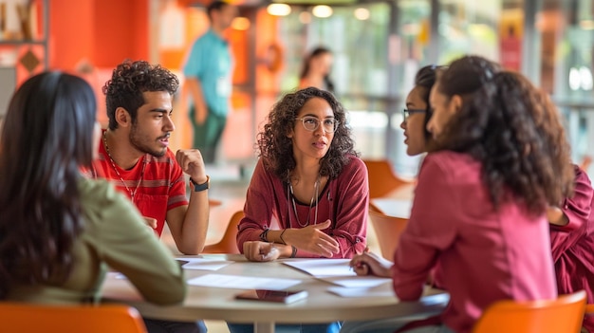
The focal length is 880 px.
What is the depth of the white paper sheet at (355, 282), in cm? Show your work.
Opposite edges: (320, 280), (391, 280)
Physical size ≈ 20.8 cm
Size in the image = 391 - 320 = 71 px
Depth = focal length × physical size / size in the image = 880 × 20.8 / 71 = 257.8 cm
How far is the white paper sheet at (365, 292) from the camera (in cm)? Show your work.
Opposite edges: (329, 291), (394, 294)
Physical size ≈ 17.8 cm
Size in the image = √((394 - 329)² + (294 - 291)²) = 65 px
Depth = focal length × physical size / size in the image = 880 × 17.8 / 65 = 241.0 cm
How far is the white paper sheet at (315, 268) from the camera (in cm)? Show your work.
Opposite edges: (283, 263), (349, 263)
Physical size ≈ 20.7 cm
Size in the image = 349 - 283 = 66 px
Depth = focal length × physical size / size in the image = 880 × 20.7 / 66 = 276.0 cm
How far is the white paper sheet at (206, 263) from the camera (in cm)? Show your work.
Opposite edges: (177, 259), (228, 262)
Physical size ≈ 16.5 cm
Size in the image = √((228 - 177)² + (262 - 259)²) = 51 px
Depth = focal length × physical size / size in the image = 880 × 16.5 / 51 = 284.7 cm
